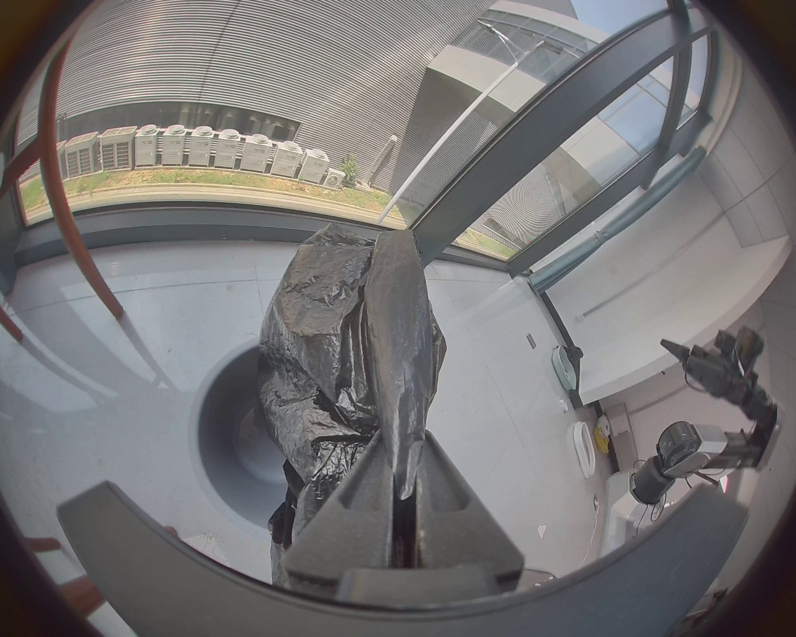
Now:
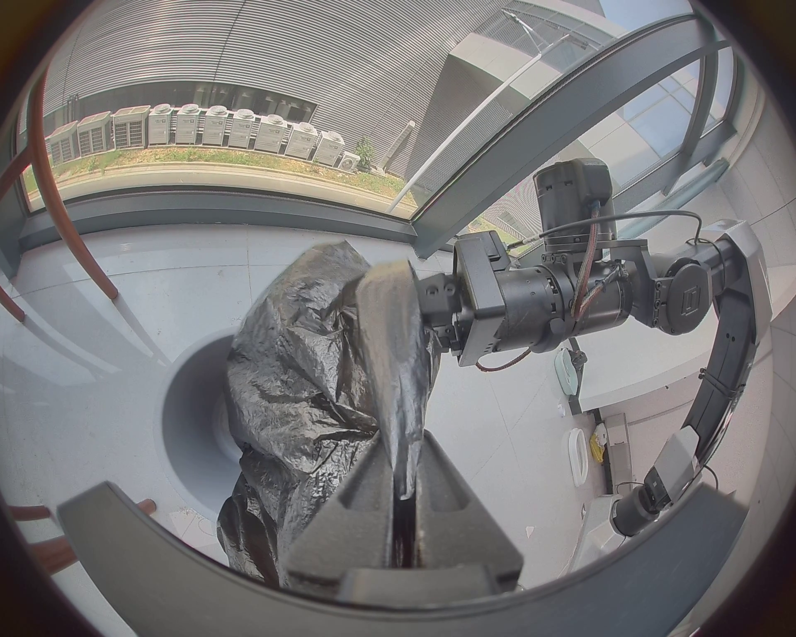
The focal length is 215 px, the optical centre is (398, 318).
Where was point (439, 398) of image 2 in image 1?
[448, 399]
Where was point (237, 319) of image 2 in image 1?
[250, 334]
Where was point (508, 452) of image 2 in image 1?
[518, 448]
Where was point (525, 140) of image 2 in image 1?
[512, 150]
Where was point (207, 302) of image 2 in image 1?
[218, 318]
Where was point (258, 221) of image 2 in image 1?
[263, 236]
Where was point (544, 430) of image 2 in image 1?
[549, 425]
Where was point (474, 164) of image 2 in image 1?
[465, 175]
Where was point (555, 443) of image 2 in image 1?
[561, 437]
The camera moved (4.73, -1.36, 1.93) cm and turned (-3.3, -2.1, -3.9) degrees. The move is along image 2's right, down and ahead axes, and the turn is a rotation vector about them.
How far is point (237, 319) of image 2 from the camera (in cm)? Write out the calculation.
In image 1: (250, 334)
Lens distortion: too large to triangulate
Depth by eye: about 40.8 cm
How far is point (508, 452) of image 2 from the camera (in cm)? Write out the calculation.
In image 1: (518, 448)
Lens distortion: too large to triangulate
Depth by eye: about 76.4 cm
